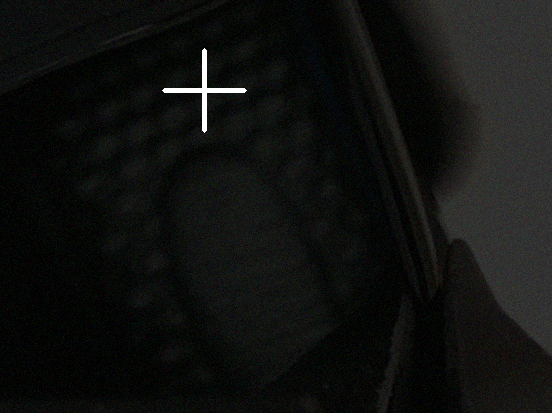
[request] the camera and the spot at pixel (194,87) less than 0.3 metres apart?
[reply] yes
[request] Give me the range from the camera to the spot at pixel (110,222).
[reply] 0.182 metres
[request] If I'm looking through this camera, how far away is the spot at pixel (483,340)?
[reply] 0.096 metres
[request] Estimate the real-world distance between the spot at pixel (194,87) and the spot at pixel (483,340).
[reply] 0.102 metres
